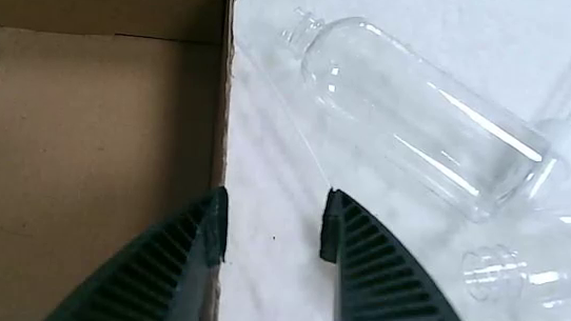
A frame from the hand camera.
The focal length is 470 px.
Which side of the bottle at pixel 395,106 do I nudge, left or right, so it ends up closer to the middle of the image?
Right
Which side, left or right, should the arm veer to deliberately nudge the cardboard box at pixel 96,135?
Left
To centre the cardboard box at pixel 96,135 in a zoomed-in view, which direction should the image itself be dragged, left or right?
Right
